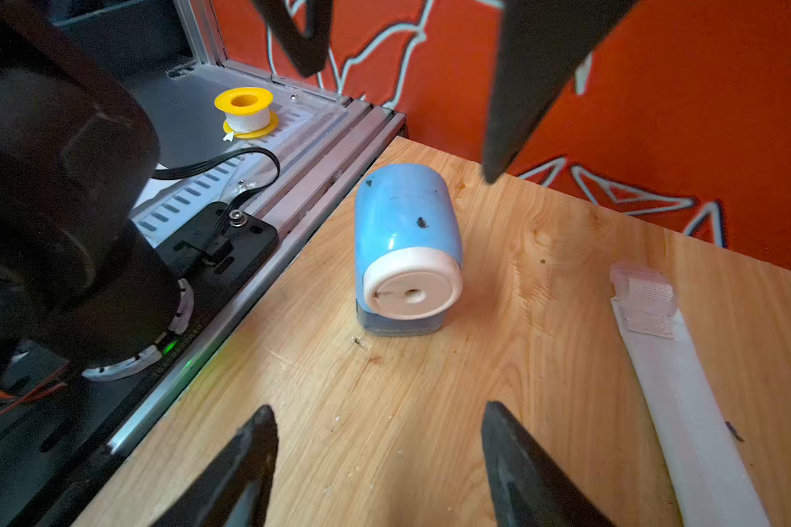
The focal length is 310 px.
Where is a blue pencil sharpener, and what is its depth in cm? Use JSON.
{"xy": [406, 234], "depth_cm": 14.5}
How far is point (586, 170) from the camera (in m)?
0.333
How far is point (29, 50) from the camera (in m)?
0.098
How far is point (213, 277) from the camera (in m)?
0.215
